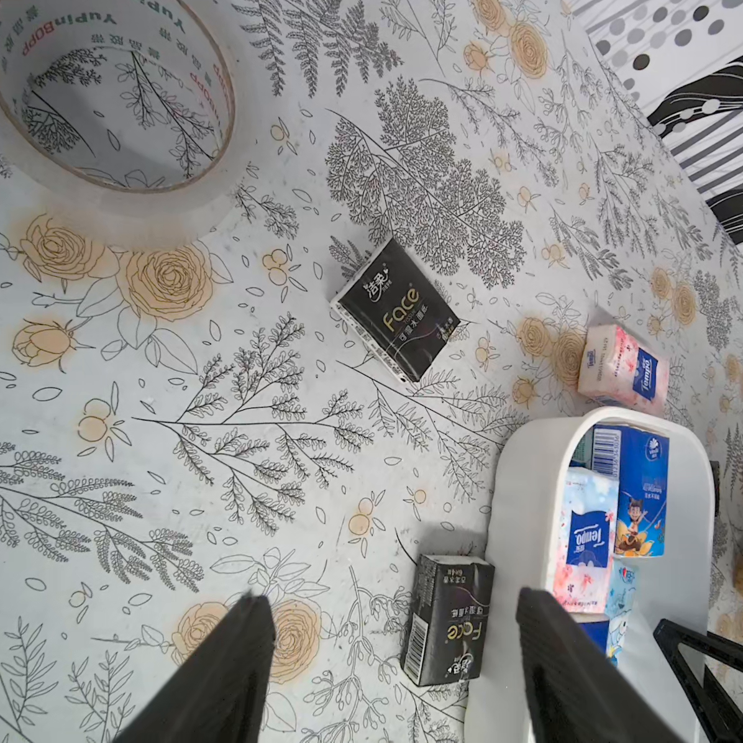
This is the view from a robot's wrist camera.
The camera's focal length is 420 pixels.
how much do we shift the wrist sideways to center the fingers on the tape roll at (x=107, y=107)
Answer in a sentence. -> To line the gripper up with the tape roll at (x=107, y=107), it needs to move 4.9 in to the left.
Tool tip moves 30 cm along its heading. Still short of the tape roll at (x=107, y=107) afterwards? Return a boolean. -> False
